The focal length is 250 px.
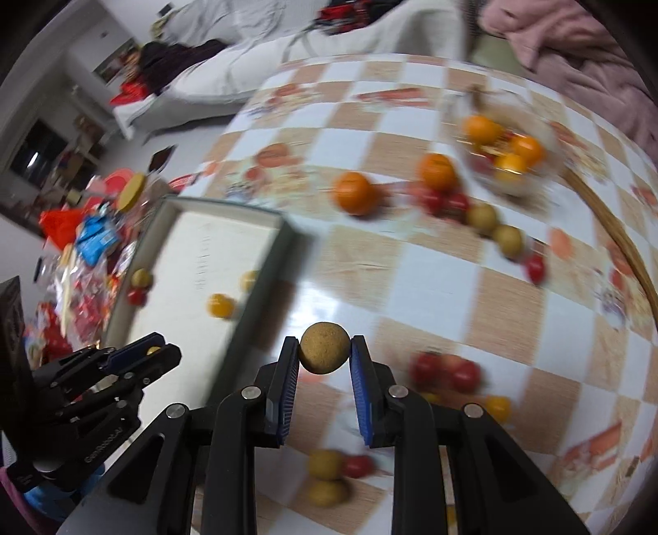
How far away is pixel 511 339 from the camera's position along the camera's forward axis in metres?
0.149

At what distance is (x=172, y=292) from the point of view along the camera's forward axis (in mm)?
258

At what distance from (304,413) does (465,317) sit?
14.4cm

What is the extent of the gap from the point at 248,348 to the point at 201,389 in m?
0.071

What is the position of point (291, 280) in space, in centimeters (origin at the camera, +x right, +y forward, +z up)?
(-2.7, 22.0, 0.0)

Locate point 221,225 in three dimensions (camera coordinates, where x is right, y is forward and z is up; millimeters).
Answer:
(-114, 264, 62)

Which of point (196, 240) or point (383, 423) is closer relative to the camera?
point (383, 423)

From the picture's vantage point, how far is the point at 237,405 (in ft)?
0.227

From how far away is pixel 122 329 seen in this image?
0.262m

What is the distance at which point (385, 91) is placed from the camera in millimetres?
268

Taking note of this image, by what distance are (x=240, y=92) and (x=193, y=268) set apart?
1.075 m

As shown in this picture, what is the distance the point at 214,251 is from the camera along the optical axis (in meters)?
0.255

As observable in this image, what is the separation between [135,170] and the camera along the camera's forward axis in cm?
175.9

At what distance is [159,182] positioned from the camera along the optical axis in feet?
1.615

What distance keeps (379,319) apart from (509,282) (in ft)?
0.368

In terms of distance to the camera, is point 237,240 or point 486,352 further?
point 237,240

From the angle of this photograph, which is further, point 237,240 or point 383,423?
point 237,240

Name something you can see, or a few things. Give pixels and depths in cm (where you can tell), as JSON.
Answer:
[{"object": "clear bowl", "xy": [506, 156]}, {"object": "tray", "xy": [214, 246], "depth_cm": 25.7}, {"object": "checkered tablecloth", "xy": [411, 266], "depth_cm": 19.1}, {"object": "round tan-brown fruit", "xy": [323, 348], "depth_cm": 11.0}]
